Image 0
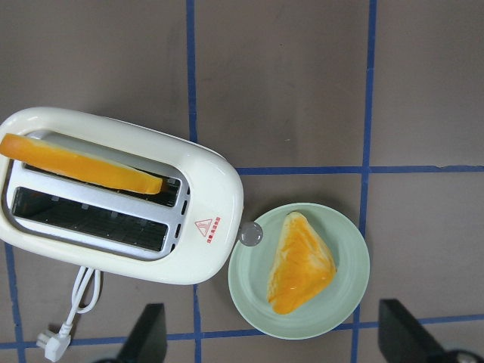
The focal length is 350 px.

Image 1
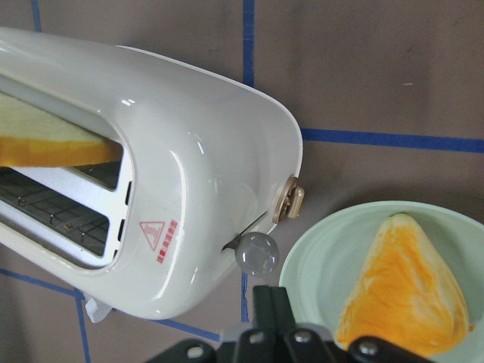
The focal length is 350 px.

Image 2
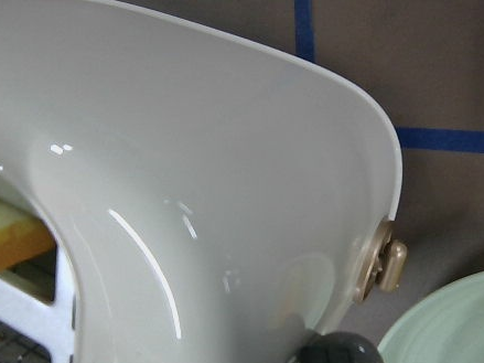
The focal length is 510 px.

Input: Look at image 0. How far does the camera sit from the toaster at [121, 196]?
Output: approx. 30.7 centimeters
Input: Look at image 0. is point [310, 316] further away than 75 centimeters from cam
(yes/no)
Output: no
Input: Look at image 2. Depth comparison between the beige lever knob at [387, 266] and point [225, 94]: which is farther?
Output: the beige lever knob at [387, 266]
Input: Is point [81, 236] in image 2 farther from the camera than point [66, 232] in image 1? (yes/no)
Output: no
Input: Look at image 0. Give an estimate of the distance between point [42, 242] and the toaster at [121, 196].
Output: approx. 7.7 centimeters
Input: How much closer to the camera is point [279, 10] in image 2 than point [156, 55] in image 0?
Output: 18.5 centimeters
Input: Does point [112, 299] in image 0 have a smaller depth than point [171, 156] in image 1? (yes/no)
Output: no
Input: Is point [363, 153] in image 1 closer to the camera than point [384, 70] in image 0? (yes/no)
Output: yes
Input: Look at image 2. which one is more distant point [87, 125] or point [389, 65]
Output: point [389, 65]
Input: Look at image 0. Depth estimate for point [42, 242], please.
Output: approx. 29.9 centimeters
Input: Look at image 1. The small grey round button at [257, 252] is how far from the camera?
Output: approx. 17.9 centimeters
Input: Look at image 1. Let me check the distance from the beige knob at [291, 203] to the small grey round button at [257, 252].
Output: approx. 9.4 centimeters
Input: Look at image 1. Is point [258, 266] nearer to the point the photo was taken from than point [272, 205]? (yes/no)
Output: yes
